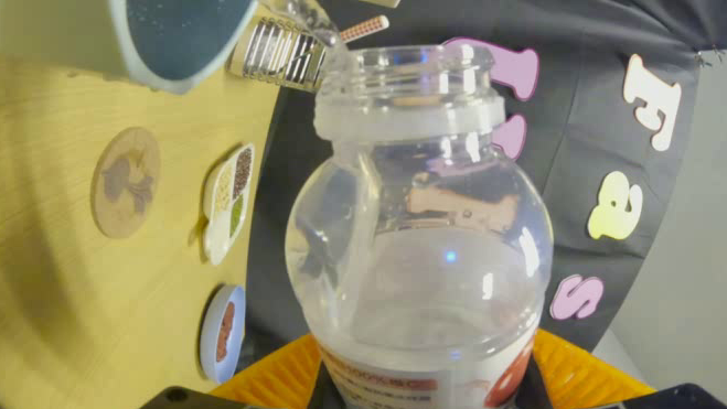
the point at <560, 254> behind the point at <345, 108> (depth):
0.931 meters
the point at <648, 214> distance from viewpoint:
1.046 meters
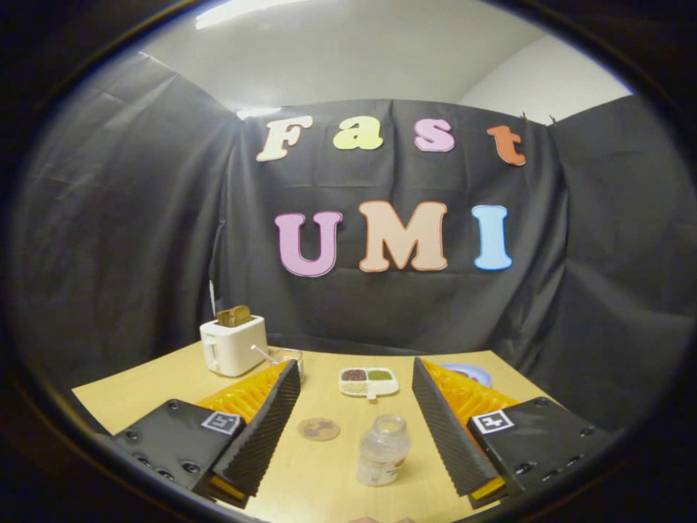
the white toaster seen at <232, 345> behind the round brown coaster seen at <319, 428> (depth):
0.198 meters
the point at <489, 422> distance from viewpoint:
0.055 meters
